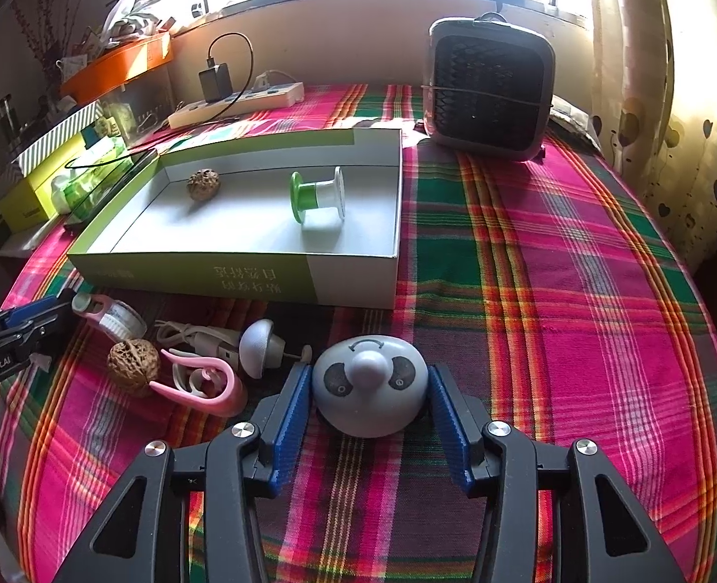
In the comparison between the green-and-white box at pixel x=250, y=278 and the green spool at pixel x=317, y=198, the closer to the camera is the green-and-white box.
The scene depth at the grey panda-faced dome at pixel x=369, y=383 is 10 centimeters.
Straight-line distance, the small fan heater at pixel x=489, y=94 to the green-and-white box at pixel x=250, y=278: 23 centimeters.
